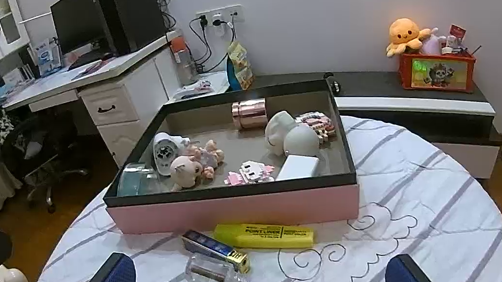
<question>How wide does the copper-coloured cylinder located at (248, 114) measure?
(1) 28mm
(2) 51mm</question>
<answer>2</answer>
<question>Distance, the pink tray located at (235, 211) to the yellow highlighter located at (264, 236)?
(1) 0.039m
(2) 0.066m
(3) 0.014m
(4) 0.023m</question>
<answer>1</answer>
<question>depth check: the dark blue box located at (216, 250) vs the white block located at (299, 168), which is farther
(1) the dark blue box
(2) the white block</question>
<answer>2</answer>
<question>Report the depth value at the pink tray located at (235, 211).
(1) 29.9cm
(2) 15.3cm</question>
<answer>1</answer>
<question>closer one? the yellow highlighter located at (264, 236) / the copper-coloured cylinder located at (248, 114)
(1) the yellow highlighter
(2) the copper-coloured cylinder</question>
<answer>1</answer>
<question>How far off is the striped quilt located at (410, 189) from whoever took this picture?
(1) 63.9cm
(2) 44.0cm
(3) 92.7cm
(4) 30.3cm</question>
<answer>4</answer>
